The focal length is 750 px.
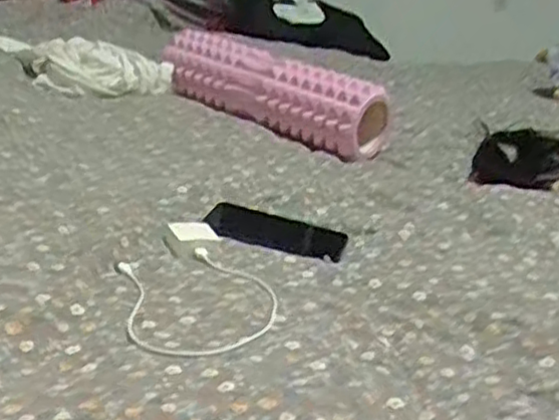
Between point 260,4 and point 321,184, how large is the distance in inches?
61.27

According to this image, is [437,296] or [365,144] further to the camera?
[365,144]

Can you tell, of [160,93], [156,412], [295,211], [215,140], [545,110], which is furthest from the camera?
[545,110]

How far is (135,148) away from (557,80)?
3.258 feet

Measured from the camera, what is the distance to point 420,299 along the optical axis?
75.6cm

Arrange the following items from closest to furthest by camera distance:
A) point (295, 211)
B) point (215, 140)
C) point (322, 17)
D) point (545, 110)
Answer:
point (295, 211)
point (215, 140)
point (545, 110)
point (322, 17)

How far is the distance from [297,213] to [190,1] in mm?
2056

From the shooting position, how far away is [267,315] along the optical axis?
0.68m

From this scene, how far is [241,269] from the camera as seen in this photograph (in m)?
0.78

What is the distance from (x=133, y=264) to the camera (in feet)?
2.52

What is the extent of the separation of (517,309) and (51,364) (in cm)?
44.0

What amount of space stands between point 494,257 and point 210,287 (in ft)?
1.10

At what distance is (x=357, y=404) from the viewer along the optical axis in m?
0.58

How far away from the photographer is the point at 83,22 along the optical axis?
1846 millimetres

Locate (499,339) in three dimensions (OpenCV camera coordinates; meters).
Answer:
(0.206, 0.121, 0.710)

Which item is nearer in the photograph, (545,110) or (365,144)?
(365,144)

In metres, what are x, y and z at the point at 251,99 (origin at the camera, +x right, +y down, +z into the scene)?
(-0.049, -0.190, 1.293)

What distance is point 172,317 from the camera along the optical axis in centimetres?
66.4

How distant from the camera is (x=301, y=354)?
0.62 metres

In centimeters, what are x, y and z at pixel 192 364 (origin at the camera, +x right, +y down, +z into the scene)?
(-6.8, 12.1, 58.5)

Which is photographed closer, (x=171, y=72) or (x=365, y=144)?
(x=365, y=144)

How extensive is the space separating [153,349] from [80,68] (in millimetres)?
817

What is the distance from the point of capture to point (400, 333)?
710mm
